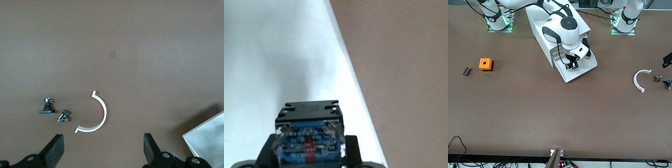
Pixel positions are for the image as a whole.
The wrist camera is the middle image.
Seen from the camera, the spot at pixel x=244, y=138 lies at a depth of 10.3 inches.
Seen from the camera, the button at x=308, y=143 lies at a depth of 5.3 inches.
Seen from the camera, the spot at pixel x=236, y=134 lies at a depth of 10.3 inches.
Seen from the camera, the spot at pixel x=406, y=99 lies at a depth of 13.6 inches.
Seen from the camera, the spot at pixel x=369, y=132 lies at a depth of 10.3 inches.
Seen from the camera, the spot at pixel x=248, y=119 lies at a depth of 10.2 inches.
